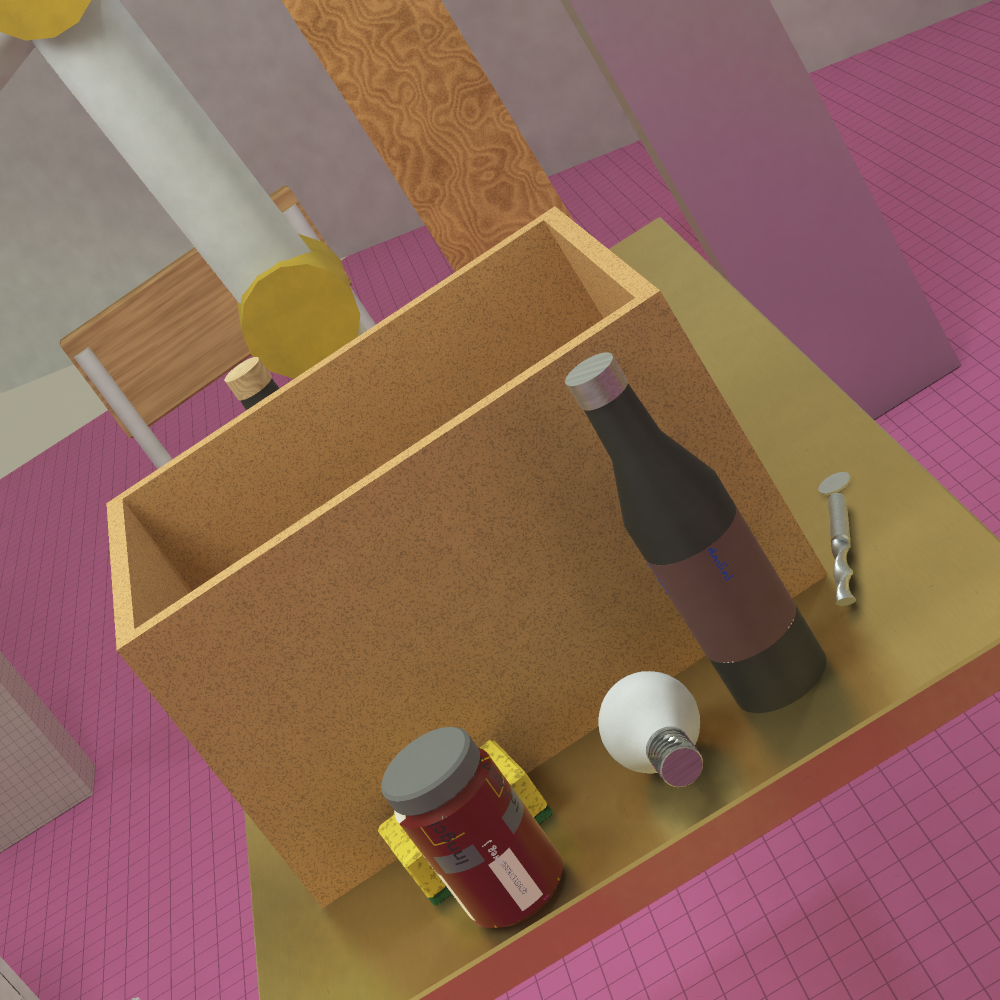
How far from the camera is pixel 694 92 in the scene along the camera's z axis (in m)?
2.954

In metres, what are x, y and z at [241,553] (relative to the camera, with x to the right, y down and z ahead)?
(-0.185, 0.038, 1.390)

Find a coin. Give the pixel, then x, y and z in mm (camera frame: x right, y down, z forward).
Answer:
(834, 483), at (224, -11, 1298)

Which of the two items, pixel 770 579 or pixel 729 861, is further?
pixel 729 861

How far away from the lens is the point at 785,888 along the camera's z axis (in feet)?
7.772

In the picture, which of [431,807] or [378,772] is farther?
[378,772]

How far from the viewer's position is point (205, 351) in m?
2.975

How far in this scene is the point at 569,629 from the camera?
3.898ft

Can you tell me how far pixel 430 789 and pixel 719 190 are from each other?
2.105 metres

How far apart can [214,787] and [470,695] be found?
2317 millimetres

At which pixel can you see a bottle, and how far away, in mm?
(700, 548), 1076 mm

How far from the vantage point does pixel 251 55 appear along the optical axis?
5.465 m

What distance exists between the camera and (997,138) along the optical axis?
3.878 m

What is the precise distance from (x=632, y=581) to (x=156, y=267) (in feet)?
16.815

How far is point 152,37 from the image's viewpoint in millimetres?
5559

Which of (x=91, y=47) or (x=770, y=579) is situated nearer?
(x=770, y=579)

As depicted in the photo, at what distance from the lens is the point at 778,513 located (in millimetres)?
1192

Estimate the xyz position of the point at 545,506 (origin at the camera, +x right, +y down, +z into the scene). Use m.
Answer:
(0.027, 0.004, 1.158)

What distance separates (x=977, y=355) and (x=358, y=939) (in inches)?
89.26
